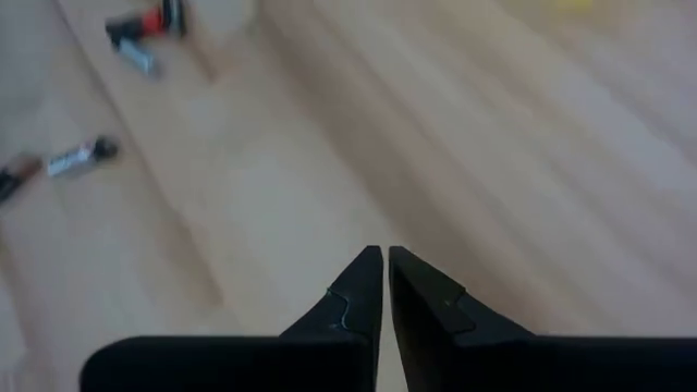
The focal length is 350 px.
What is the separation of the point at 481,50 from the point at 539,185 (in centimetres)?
9.1

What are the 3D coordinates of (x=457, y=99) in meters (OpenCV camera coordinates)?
(0.065, -0.060, 0.214)

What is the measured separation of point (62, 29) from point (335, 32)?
0.254 m

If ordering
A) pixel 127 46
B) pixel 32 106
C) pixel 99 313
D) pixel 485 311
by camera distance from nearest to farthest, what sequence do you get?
pixel 485 311
pixel 99 313
pixel 127 46
pixel 32 106

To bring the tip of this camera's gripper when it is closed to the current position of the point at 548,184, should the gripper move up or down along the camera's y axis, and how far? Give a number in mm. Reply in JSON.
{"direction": "up", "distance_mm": 26}

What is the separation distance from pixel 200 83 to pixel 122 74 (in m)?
0.076

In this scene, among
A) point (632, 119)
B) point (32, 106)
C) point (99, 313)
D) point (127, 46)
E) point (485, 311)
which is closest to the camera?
point (485, 311)

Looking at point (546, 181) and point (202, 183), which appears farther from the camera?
point (202, 183)

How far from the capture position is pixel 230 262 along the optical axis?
0.730ft

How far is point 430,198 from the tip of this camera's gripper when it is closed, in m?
0.103

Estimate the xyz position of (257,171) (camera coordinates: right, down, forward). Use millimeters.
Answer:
(-62, -18, 233)

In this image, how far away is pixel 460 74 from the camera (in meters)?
0.218

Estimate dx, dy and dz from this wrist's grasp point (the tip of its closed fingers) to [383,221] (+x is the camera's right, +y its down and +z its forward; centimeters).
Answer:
(0.8, -0.5, 9.8)

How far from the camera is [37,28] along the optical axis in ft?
1.034

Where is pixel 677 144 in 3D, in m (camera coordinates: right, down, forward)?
(0.171, -0.028, 0.183)

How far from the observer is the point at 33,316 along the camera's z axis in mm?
246

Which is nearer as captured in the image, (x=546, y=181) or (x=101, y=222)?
(x=546, y=181)

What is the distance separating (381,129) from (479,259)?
0.097 m

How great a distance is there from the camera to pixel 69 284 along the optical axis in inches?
9.66

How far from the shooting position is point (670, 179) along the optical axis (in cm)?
18.0

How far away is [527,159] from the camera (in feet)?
0.648

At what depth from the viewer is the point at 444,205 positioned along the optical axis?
20.2 centimetres

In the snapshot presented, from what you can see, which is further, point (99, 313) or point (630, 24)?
point (99, 313)

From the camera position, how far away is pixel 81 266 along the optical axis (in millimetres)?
247

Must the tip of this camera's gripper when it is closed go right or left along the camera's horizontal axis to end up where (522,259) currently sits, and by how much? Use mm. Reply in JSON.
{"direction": "right", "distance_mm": 80}

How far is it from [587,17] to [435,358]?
9.27 inches

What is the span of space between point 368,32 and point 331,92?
49 mm
